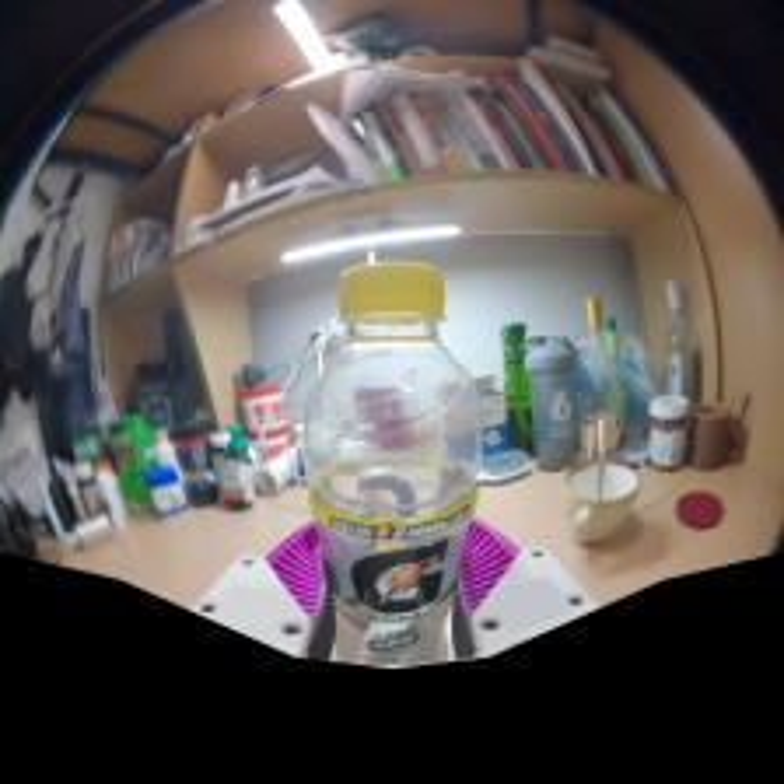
Given the yellow cap seen at (390, 288) and the green bottle seen at (516, 379), the farther one from the lens is the green bottle.
The physical length of the yellow cap seen at (390, 288) comes to roughly 31 mm.
The scene depth at the strip light seen at (425, 232) is 464 mm.
